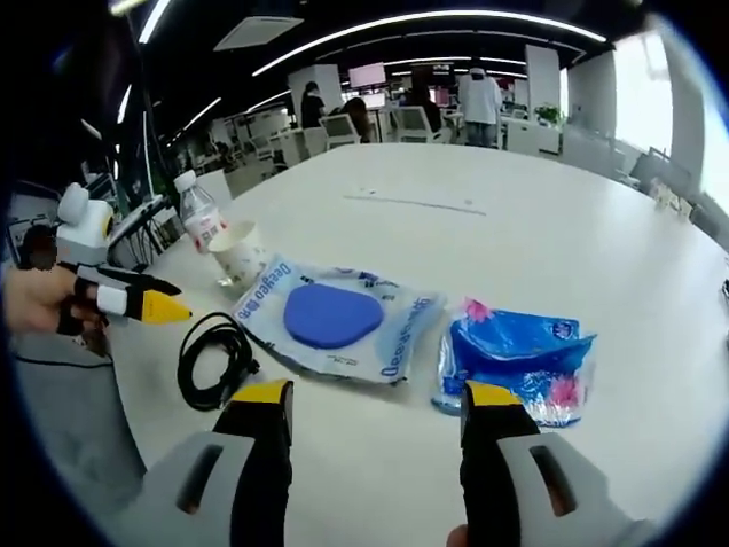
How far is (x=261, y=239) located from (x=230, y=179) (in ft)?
17.41

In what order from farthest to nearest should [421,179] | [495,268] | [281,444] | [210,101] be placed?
1. [210,101]
2. [421,179]
3. [495,268]
4. [281,444]

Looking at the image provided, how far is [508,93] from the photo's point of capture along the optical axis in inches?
128.41

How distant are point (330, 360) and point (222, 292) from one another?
22.3 centimetres

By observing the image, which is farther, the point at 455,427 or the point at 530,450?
the point at 455,427

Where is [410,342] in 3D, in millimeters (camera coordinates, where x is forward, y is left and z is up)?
(172, -34, -51)

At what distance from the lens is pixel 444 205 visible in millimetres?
399

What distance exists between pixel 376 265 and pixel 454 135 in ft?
9.46

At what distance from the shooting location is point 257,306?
26.0 cm

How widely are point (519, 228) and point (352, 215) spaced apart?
28.4cm

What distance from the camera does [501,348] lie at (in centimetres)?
15.8

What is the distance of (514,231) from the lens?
31.1 cm

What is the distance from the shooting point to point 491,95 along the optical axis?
1.67 meters

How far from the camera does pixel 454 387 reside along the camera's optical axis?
0.515 ft

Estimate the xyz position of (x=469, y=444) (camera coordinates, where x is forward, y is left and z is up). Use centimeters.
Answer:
(6.5, -3.7, -6.2)

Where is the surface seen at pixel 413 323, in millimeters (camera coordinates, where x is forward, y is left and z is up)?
(192, -40, -41)

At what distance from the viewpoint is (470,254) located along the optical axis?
28.6cm

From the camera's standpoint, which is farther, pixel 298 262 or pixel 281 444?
pixel 298 262

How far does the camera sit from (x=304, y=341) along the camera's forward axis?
0.21 meters

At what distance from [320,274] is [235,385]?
0.16m

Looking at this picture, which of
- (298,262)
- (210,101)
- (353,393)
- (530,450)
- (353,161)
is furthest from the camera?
(210,101)

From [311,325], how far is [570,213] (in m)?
0.49

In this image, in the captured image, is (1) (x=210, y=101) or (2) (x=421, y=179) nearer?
(2) (x=421, y=179)
